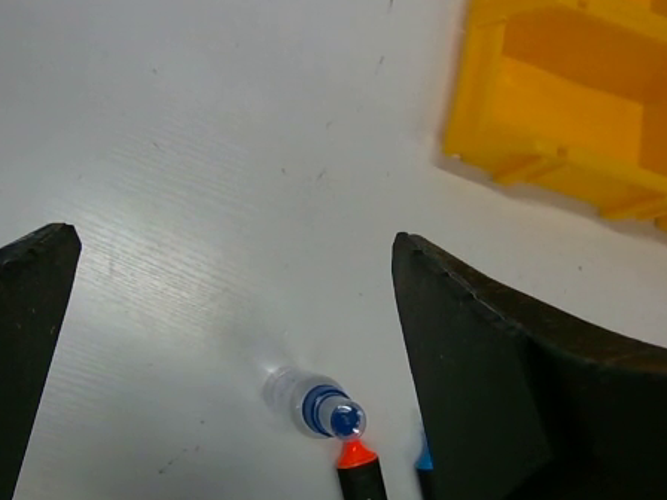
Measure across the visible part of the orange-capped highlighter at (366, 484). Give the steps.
Physical span ≈ 2.6 cm
Opposite edges: (341, 490), (382, 481)
Apparent span = √((382 - 341)² + (490 - 481)²) = 42 px
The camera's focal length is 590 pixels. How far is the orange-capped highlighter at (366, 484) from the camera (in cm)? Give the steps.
Depth = focal length · physical span / apparent span = 590 · 2.6 / 42 = 36.5 cm
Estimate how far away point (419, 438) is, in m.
0.381
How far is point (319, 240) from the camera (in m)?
0.407
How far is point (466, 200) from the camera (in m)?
0.431
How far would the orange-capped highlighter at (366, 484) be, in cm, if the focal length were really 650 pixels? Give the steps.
Depth = focal length · physical span / apparent span = 650 · 2.6 / 42 = 40.2 cm
